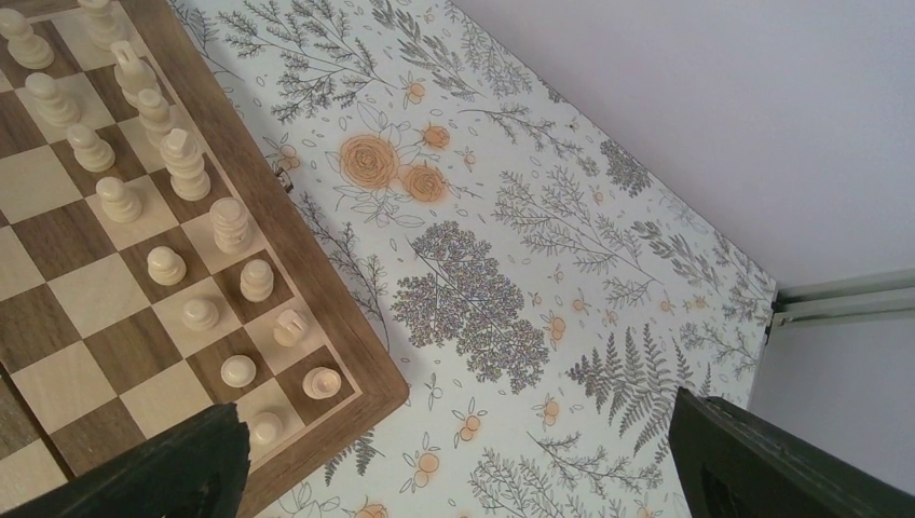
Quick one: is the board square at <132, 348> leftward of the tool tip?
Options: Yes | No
Yes
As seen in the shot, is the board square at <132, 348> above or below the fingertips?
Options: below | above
above
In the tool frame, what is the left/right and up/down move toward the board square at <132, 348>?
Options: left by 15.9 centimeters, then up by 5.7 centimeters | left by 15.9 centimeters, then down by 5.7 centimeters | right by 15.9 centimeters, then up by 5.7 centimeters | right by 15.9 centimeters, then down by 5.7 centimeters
left by 15.9 centimeters, then down by 5.7 centimeters
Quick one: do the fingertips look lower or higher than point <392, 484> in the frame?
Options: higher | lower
higher
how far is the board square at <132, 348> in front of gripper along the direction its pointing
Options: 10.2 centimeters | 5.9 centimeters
10.2 centimeters
